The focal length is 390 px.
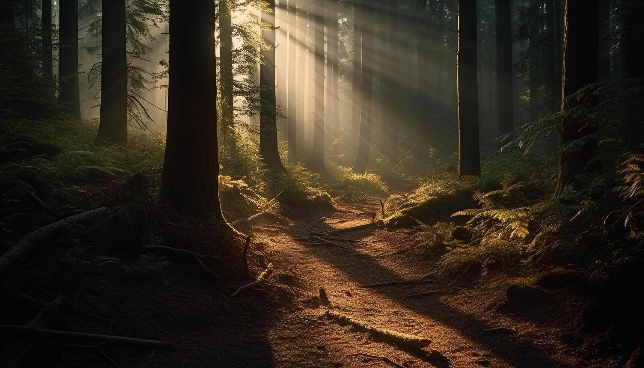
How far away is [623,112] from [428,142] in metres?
22.0

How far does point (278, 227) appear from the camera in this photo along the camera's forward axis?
10.5 m

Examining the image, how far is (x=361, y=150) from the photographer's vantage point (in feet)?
77.3

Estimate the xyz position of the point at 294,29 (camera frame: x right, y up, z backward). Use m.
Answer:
(-2.55, 14.54, -36.81)

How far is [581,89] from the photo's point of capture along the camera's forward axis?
575cm

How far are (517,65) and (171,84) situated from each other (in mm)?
22244

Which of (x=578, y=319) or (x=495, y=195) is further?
(x=495, y=195)

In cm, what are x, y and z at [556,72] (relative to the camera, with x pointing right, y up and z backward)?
(1206, 573, -2008)

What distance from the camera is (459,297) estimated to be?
5.75 meters

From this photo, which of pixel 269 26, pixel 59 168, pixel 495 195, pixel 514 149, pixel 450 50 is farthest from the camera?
pixel 450 50

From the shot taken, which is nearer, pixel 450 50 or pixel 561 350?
pixel 561 350

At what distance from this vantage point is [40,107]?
12.4m

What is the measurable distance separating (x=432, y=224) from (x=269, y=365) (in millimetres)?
6377

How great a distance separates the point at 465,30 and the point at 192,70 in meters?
8.94

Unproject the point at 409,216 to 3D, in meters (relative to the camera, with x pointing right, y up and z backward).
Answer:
(2.19, -0.82, -9.80)

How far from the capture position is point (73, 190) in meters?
6.07

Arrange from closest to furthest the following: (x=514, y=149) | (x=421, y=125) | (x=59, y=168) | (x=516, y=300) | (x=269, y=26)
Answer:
(x=516, y=300) < (x=59, y=168) < (x=269, y=26) < (x=514, y=149) < (x=421, y=125)

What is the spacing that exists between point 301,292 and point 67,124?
10.4 meters

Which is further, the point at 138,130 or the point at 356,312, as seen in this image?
the point at 138,130

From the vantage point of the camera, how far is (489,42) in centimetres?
4400

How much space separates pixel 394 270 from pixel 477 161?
612 centimetres

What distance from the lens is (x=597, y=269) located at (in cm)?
448

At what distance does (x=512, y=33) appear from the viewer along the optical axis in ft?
115
